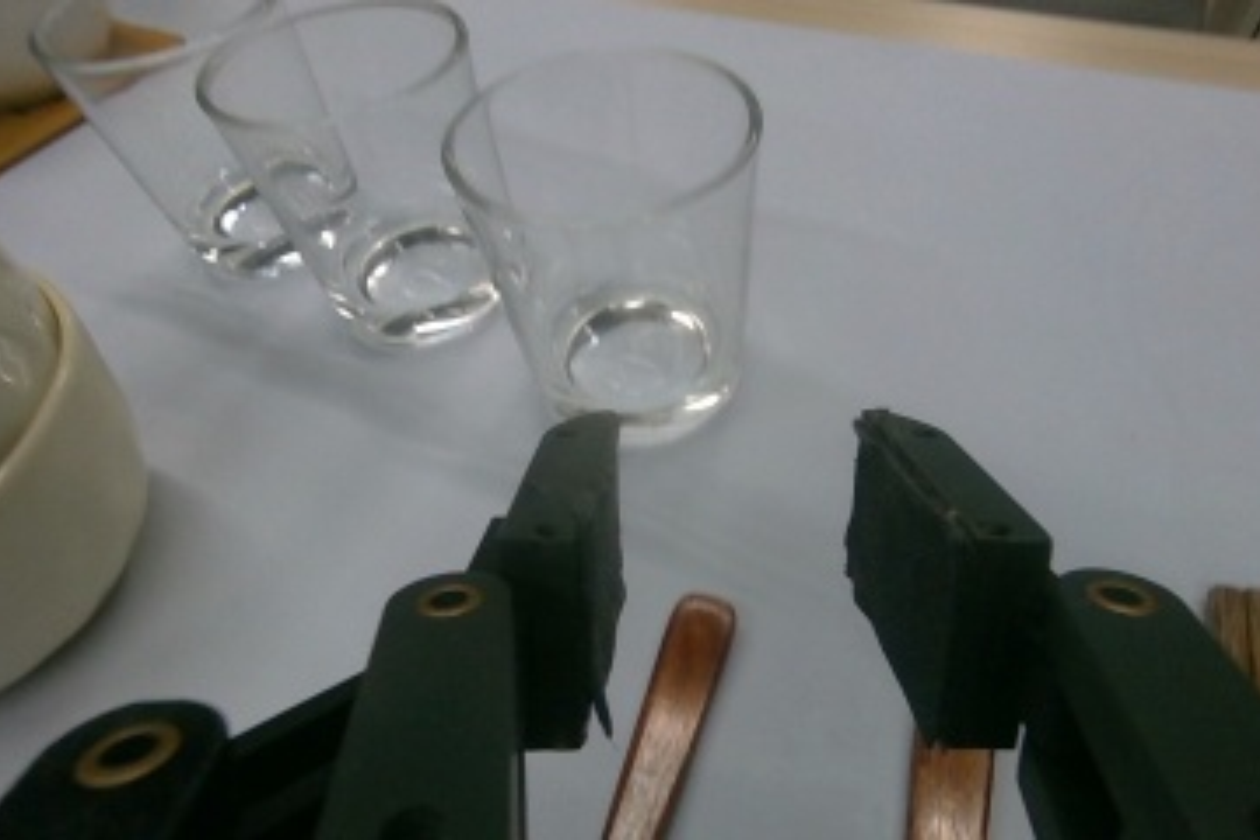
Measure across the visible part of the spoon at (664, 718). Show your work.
True size ≈ 1.3 cm
Opposite edges: (642, 711), (699, 730)
Apparent size = √((699 - 642)² + (730 - 711)²) = 60 px
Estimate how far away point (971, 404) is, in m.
0.22
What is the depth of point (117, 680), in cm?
18.9
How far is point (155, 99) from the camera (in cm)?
22.5
